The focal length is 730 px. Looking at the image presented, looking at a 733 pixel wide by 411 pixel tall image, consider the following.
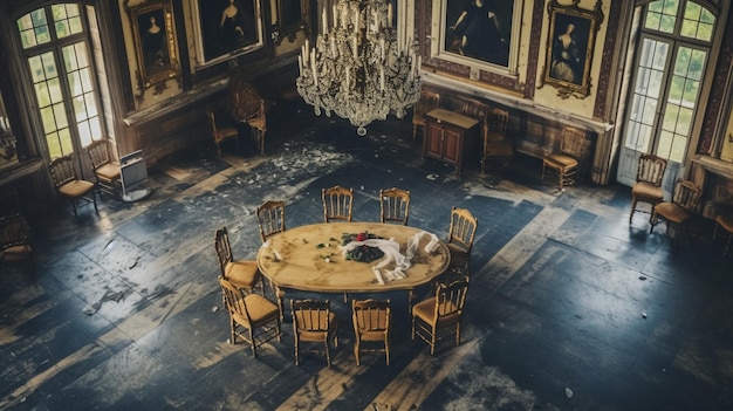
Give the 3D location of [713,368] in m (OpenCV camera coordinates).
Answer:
(3.69, 1.73, 7.76)

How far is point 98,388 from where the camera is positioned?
296 inches

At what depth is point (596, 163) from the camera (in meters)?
11.2

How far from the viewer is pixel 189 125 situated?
12203 millimetres

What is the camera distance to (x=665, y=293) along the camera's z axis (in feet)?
29.1

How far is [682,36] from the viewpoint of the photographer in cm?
984

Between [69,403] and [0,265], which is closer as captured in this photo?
[69,403]

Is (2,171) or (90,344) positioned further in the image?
(2,171)

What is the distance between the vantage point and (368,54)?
24.1 ft

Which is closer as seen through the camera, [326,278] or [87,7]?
[326,278]

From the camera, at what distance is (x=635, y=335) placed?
8.22 metres

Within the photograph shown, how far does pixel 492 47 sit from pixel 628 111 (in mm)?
2321

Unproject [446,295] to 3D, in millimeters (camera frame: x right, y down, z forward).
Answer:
(921, 1035, 8375)

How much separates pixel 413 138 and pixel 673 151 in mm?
4212

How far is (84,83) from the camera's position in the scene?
10.6 metres

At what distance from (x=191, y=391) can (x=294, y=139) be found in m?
6.07

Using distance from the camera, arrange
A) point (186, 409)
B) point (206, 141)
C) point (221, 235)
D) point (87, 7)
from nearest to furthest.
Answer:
point (186, 409) → point (221, 235) → point (87, 7) → point (206, 141)

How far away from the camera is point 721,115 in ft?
31.6

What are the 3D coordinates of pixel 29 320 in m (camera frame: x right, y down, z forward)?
(-3.89, 1.33, 8.44)

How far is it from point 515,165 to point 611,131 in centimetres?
167

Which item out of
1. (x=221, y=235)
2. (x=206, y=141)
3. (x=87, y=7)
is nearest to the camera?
(x=221, y=235)

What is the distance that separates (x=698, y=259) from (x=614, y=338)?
220 centimetres

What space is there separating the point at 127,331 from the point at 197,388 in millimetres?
1325
